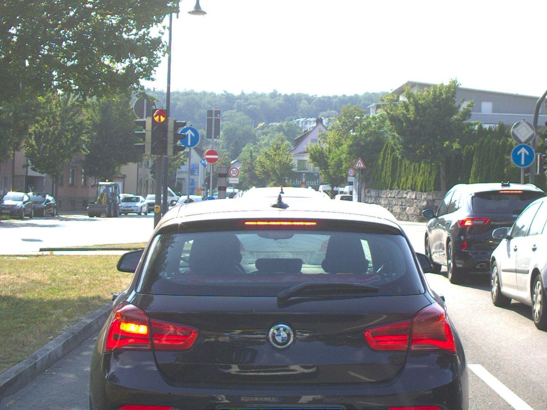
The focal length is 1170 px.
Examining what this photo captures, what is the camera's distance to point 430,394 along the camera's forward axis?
16.0 ft

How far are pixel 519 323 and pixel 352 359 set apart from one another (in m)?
9.01

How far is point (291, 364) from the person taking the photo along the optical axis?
483cm

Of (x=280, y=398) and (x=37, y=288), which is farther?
(x=37, y=288)

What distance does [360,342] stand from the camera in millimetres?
4896

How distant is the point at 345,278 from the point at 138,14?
518 inches

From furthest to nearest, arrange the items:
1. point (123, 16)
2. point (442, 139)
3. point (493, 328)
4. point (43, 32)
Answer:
point (442, 139) → point (123, 16) → point (43, 32) → point (493, 328)

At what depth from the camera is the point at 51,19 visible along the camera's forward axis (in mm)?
15423

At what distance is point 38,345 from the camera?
10.3 meters

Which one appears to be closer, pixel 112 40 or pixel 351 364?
pixel 351 364

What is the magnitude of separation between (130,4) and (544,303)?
717 centimetres

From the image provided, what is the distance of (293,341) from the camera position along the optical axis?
4649 mm

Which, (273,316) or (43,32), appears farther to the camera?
(43,32)

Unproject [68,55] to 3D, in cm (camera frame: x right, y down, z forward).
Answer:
(-288, -208, 1644)

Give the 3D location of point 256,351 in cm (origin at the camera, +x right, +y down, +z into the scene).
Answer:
(-7, 60, 485)

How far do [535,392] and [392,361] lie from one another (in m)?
4.22

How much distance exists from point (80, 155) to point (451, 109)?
28.5 metres

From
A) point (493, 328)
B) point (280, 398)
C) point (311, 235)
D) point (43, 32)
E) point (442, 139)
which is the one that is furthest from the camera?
point (442, 139)

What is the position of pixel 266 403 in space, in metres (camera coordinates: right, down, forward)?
(-0.03, 0.81, 4.82)

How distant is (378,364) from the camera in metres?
4.87

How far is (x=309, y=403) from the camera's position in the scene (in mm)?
4845

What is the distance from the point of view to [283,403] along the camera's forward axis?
482 cm

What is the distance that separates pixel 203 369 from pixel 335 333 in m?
0.56
